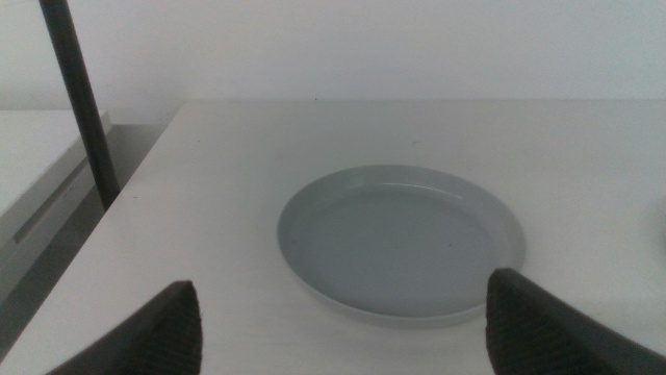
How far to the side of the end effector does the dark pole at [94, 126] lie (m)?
For the dark pole at [94, 126]: 0.207 m left.
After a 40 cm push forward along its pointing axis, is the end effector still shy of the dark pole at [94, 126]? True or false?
False
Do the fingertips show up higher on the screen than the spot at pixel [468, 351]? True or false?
True.
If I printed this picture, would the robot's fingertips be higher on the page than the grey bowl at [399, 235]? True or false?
False.
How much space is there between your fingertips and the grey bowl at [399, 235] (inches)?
My estimate: 10.7 in.
